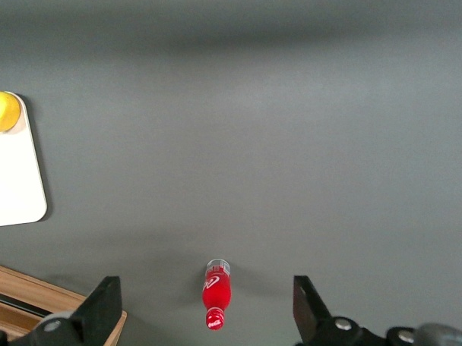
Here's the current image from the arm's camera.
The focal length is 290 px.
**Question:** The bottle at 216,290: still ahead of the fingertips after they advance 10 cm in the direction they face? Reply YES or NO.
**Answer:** YES.

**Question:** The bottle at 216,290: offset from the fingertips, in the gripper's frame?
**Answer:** 0.3 cm left, 18.5 cm down, 33.7 cm forward.

